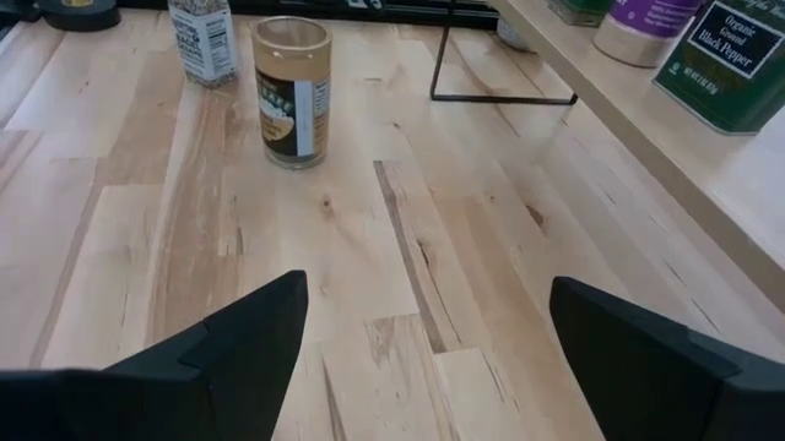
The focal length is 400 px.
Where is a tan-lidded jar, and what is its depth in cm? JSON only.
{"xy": [292, 41], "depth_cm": 30.7}
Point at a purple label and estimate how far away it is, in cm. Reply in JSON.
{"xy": [658, 17], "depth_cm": 23.3}
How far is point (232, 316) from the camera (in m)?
0.077
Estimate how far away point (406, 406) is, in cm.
23.4
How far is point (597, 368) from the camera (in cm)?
8.6
